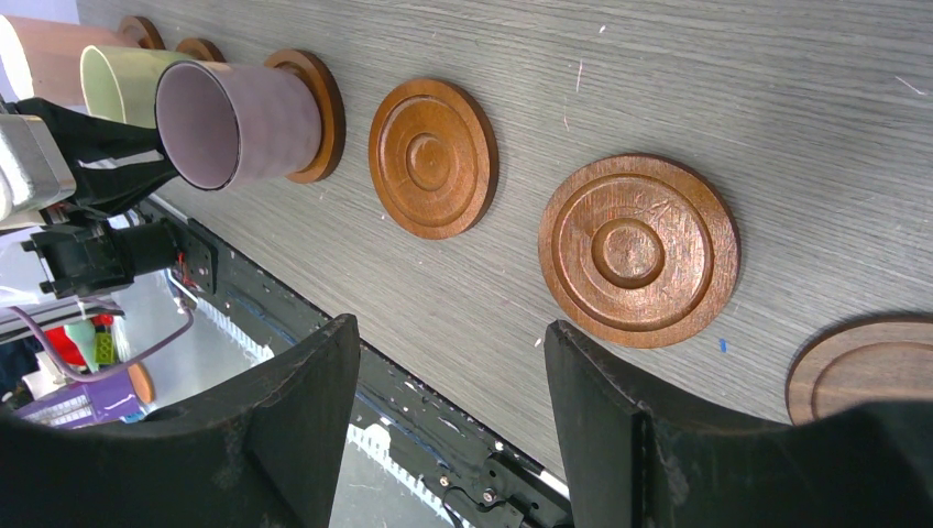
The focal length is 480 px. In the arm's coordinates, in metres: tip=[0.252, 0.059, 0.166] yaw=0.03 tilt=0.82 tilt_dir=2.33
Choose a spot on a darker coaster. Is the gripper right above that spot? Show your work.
Darker coaster: at (636, 233)
Spot straight below the gripper: (612, 237)
Offset right in the picture ≈ 0.012 m
Offset up in the picture ≈ 0.005 m
Picture right, in the arm's axes = (cos(yaw), sin(yaw)) = (cos(0.03), sin(0.03)) = (1.000, 0.030)
Picture up, in the arm's axes = (-sin(yaw), cos(yaw)) = (-0.030, 1.000)
Move = offset right × picture right + offset up × picture up = 0.012 × (1.000, 0.030) + 0.005 × (-0.030, 1.000) = (0.012, 0.005) m
Target = tip + move = (0.252, 0.059) + (0.012, 0.005) = (0.264, 0.064) m
Length of the move = √(0.012² + 0.005²) = 0.013 m
Lined up (within 0.02 m)? 0.013 < 0.02, so yes
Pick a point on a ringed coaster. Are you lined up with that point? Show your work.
Ringed coaster: at (866, 363)
Spot straight below the gripper: (612, 237)
Offset right in the picture ≈ 0.120 m
Offset up in the picture ≈ -0.042 m
Picture right, in the arm's axes = (cos(yaw), sin(yaw)) = (cos(0.03), sin(0.03)) = (1.000, 0.030)
Picture up, in the arm's axes = (-sin(yaw), cos(yaw)) = (-0.030, 1.000)
Move = offset right × picture right + offset up × picture up = 0.120 × (1.000, 0.030) + (-0.042) × (-0.030, 1.000) = (0.121, -0.038) m
Target = tip + move = (0.252, 0.059) + (0.121, -0.038) = (0.373, 0.021) m
Length of the move = √(0.121² + (-0.038)²) = 0.127 m
Lined up (within 0.02 m)? 0.127 ≥ 0.02, so no
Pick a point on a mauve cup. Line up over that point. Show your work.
Mauve cup: at (238, 114)
Spot straight below the gripper: (612, 237)
Offset right in the picture ≈ -0.235 m
Offset up in the picture ≈ 0.069 m
Picture right, in the arm's axes = (cos(yaw), sin(yaw)) = (cos(0.03), sin(0.03)) = (1.000, 0.030)
Picture up, in the arm's axes = (-sin(yaw), cos(yaw)) = (-0.030, 1.000)
Move = offset right × picture right + offset up × picture up = -0.235 × (1.000, 0.030) + 0.069 × (-0.030, 1.000) = (-0.237, 0.062) m
Target = tip + move = (0.252, 0.059) + (-0.237, 0.062) = (0.015, 0.121) m
Length of the move = √((-0.237)² + 0.062²) = 0.245 m
Lined up already (within 0.02 m)? 0.245 ≥ 0.02, so no
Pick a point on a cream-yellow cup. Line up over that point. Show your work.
Cream-yellow cup: at (121, 70)
Spot straight below the gripper: (612, 237)
Offset right in the picture ≈ -0.400 m
Offset up in the picture ≈ 0.107 m
Picture right, in the arm's axes = (cos(yaw), sin(yaw)) = (cos(0.03), sin(0.03)) = (1.000, 0.030)
Picture up, in the arm's axes = (-sin(yaw), cos(yaw)) = (-0.030, 1.000)
Move = offset right × picture right + offset up × picture up = -0.400 × (1.000, 0.030) + 0.107 × (-0.030, 1.000) = (-0.403, 0.095) m
Target = tip + move = (0.252, 0.059) + (-0.403, 0.095) = (-0.151, 0.154) m
Length of the move = √((-0.403)² + 0.095²) = 0.414 m
Lined up already (within 0.02 m)? 0.414 ≥ 0.02, so no
